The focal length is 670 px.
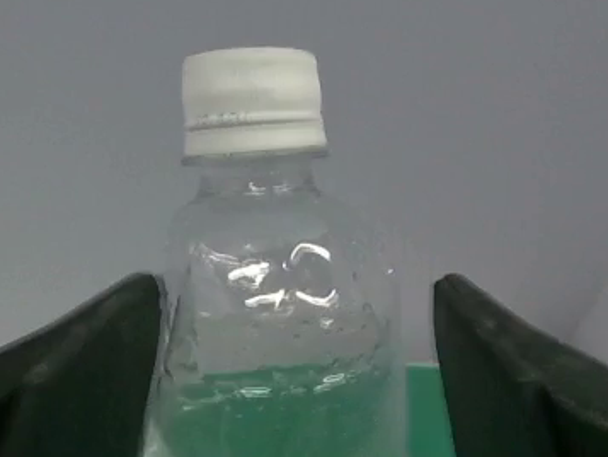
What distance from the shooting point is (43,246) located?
0.387 meters

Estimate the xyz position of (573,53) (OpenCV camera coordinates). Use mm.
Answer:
(178, -115, 431)

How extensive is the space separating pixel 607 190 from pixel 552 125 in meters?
0.115

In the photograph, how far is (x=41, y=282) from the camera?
0.404 metres

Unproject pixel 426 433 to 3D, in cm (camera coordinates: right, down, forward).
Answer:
(5.4, 8.9, 29.0)

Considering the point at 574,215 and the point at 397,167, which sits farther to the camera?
the point at 574,215

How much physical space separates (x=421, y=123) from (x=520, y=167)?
4.29 inches

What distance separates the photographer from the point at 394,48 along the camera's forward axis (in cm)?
37.9

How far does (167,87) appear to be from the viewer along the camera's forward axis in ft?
1.137

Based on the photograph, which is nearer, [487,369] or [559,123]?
[487,369]

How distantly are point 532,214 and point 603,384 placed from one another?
0.474 metres

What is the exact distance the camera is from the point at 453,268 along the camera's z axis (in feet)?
1.798

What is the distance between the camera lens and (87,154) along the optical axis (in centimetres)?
35.6

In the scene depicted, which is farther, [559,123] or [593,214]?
[593,214]

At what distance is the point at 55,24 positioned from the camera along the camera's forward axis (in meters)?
0.305

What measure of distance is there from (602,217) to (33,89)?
47.0 centimetres

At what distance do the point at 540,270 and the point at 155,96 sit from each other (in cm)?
39.8

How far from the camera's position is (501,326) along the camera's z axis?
109 millimetres

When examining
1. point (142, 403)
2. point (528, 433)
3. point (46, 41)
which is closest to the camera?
point (528, 433)

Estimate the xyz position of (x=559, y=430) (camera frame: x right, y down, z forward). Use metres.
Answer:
(0.028, 0.022, 0.072)

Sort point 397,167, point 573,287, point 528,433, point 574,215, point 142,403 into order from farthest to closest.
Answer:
point 573,287
point 574,215
point 397,167
point 142,403
point 528,433

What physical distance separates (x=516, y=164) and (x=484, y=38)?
0.402ft

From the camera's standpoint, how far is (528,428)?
0.269 feet
